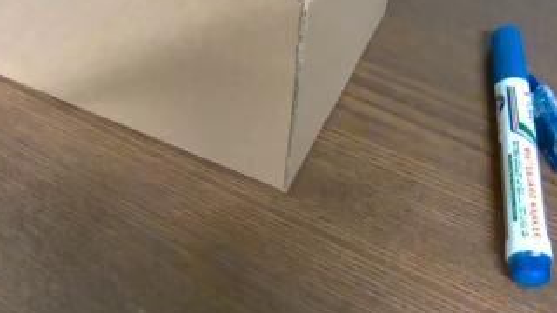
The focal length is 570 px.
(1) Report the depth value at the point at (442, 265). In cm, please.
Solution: 23.4 cm or so.
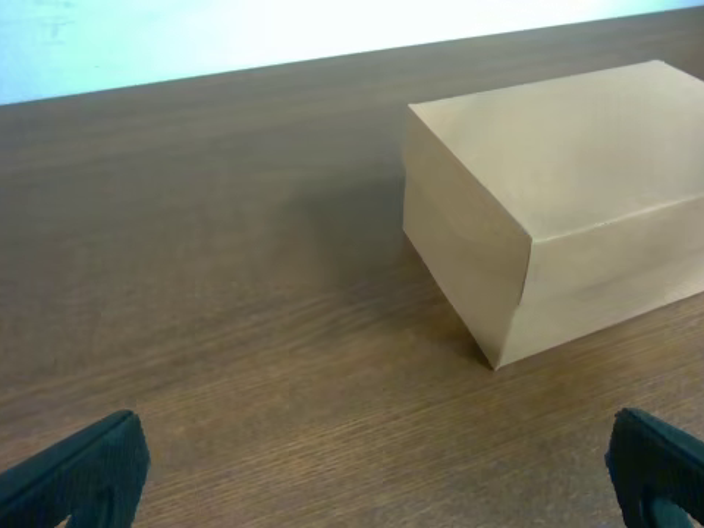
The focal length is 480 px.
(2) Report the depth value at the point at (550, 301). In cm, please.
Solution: 23.5 cm or so.
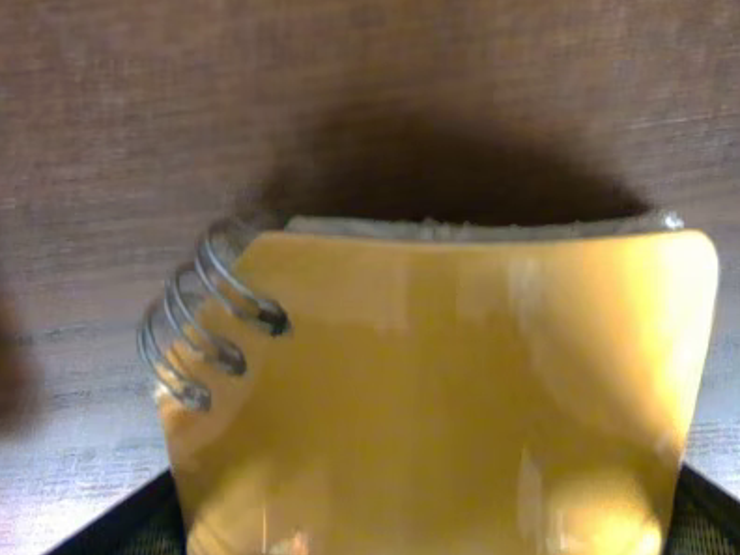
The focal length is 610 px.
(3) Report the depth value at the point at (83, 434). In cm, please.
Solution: 10.7 cm or so.
